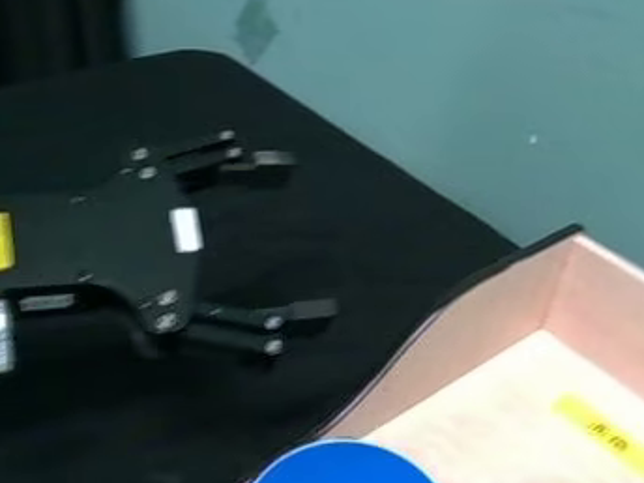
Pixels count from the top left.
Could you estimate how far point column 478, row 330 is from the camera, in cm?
About 30.4 centimetres.
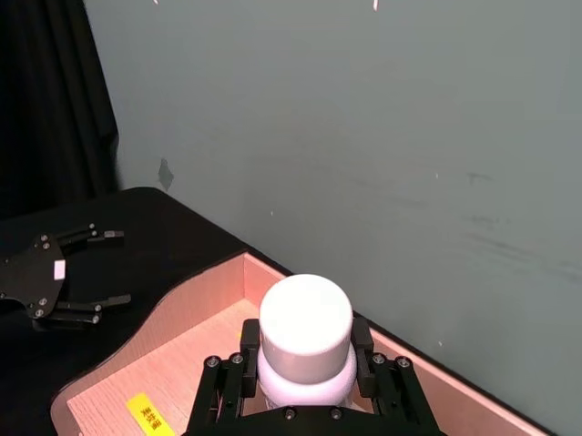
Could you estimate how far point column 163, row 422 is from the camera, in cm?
About 25.1 centimetres.
